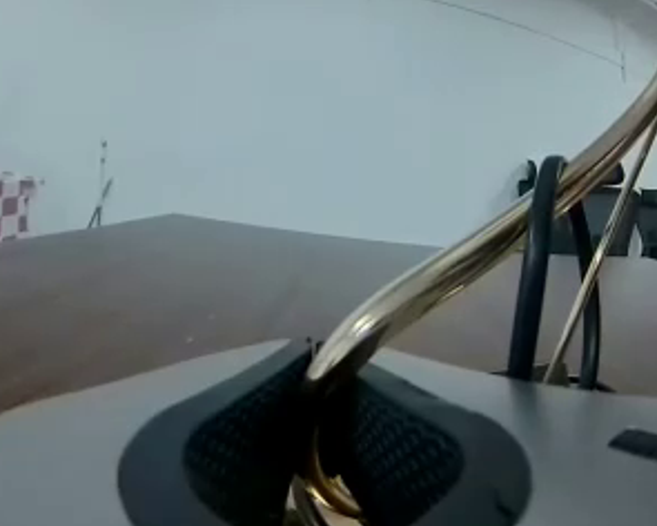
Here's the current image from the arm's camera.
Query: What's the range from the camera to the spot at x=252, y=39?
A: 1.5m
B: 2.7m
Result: A
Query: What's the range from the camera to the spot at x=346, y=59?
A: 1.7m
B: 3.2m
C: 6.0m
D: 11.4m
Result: A
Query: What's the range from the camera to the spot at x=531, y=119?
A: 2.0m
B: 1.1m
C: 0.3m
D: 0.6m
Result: A
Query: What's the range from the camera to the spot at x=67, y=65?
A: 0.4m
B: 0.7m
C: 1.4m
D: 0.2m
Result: C
